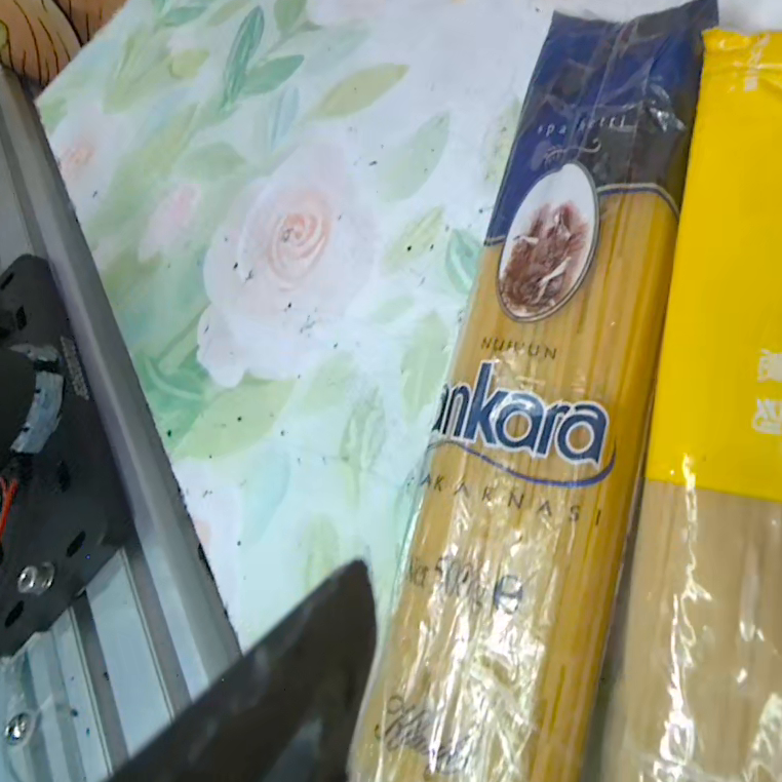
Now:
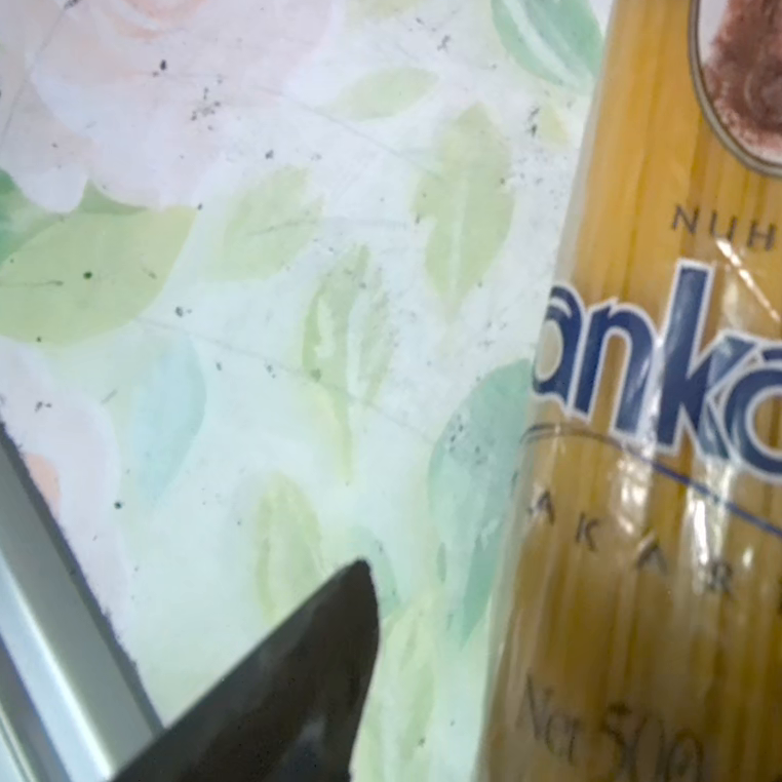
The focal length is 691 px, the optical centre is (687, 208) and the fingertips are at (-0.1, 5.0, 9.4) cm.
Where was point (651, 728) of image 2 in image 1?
[455, 564]
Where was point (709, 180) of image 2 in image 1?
[499, 326]
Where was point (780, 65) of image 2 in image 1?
[527, 276]
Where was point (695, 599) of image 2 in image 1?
[477, 505]
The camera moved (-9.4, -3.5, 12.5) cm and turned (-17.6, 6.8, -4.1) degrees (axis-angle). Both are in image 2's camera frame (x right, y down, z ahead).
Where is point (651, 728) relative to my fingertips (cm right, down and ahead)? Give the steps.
Same point in image 1: (455, 564)
Lens distortion: small
With the camera's turn undone = (455, 564) rotated by (17.6, -6.8, 4.1) degrees = (371, 317)
Disparity in y = 317 − 728 = -411 px
Pixels from centre = 317 − 208 = 109 px
Depth = (focal length × move down − pixels from centre × move ahead) ÷ disparity = (691 × (-3.5) − 109 × 12.5) ÷ (-411) = (-2418.5 − 1362.5) ÷ (-411) = -3781 ÷ (-411) = 9.2 cm
Right of the camera ≈ -0.5 cm
Down from the camera ≈ 6.5 cm
Offset = (right, down, depth) − fingertips = (-0.5, 6.5, 9.2) − (-0.1, 5.0, 9.4) = (-0.4, 1.5, -0.2) cm
Is that point where the fingertips would close? maybe
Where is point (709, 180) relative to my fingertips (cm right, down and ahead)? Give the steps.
Same point in image 1: (499, 326)
Lens distortion: small
With the camera's turn undone = (499, 326) rotated by (17.6, -6.8, 4.1) degrees = (407, 95)
Disparity in x = 407 − 709 = -302 px
Pixels from centre = 407 − 687 = -280 px
Depth = (focal length × move right − pixels from centre × move ahead) ÷ disparity = (691 × (-9.4) − (-280) × 12.5) ÷ (-302) = (-6495.4 − (-3500)) ÷ (-302) = -2995.4 ÷ (-302) = 9.9 cm
Right of the camera = (x − centre x) × depth ÷ focal length = (709 − 687) × 9.9 ÷ 691 = 0.3 cm
Down from the camera = (y − centre y) × depth ÷ focal length = (180 − 208) × 9.9 ÷ 691 = -0.4 cm
Offset = (right, down, depth) − fingertips = (0.3, -0.4, 9.9) − (-0.1, 5.0, 9.4) = (0.4, -5.4, 0.5) cm
Is that point where the fingertips would close? no
